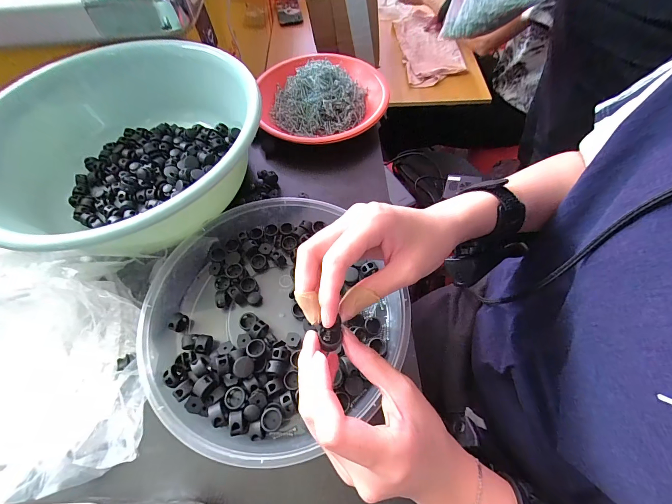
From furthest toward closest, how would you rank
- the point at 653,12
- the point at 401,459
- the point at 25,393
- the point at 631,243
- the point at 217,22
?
the point at 217,22 > the point at 653,12 > the point at 25,393 > the point at 631,243 > the point at 401,459

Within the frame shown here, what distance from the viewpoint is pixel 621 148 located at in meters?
0.24

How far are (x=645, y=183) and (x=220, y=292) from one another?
35.2cm

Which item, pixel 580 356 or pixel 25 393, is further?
pixel 25 393

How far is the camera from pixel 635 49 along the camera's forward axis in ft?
1.27

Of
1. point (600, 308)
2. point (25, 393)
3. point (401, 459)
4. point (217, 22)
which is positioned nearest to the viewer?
point (401, 459)

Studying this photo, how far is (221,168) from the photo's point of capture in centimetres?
27.6

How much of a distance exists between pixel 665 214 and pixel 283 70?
472mm

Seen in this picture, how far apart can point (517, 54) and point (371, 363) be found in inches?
44.02

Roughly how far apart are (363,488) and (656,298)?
204 mm

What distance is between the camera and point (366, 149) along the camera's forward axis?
1.465 feet

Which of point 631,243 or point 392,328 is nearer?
point 631,243

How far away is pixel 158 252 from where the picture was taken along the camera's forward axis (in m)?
0.31

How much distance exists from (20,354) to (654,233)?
50.5 cm

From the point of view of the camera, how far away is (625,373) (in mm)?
197

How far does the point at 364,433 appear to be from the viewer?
0.504 feet

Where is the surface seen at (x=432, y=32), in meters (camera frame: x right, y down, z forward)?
(0.311, -0.707, 0.979)

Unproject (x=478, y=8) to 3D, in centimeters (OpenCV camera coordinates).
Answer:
(21.8, -37.4, 46.7)

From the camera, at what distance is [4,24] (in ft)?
1.26

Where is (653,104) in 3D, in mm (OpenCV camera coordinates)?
(221, -103, 212)

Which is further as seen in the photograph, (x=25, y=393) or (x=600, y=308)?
(x=25, y=393)

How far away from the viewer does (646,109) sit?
0.22m

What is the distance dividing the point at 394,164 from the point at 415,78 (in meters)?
0.29
